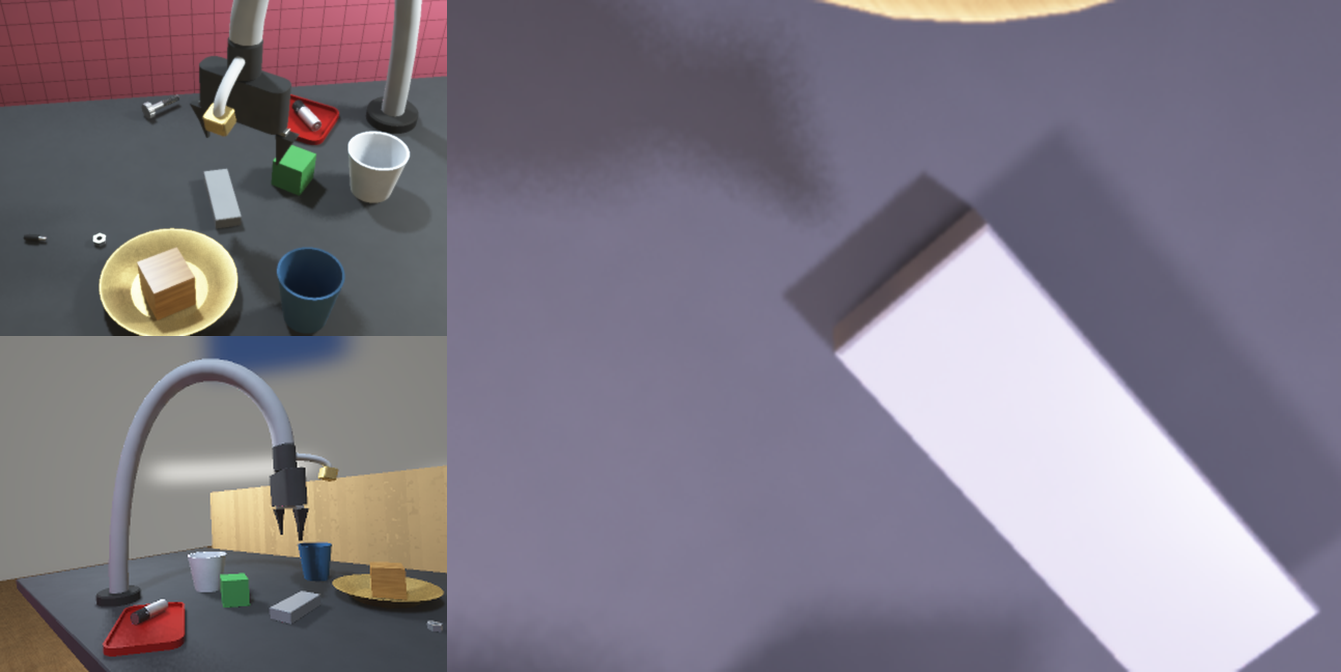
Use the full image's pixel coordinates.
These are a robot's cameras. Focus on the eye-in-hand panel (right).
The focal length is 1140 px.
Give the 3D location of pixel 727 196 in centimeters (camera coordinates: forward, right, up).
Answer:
(23.0, -3.4, 2.9)

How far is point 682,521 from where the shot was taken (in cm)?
25.0

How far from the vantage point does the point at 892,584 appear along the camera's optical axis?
25.8cm

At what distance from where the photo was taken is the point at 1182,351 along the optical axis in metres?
0.25

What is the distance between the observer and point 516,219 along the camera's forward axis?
0.748 ft

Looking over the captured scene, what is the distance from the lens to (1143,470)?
23.3 cm

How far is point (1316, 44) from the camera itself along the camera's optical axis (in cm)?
23.1

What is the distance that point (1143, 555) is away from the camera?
239mm

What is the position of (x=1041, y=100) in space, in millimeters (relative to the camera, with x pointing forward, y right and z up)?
(230, 29, 47)

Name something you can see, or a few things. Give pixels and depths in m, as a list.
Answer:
- block (1070,465): 0.232 m

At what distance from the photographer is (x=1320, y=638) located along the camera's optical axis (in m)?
0.27
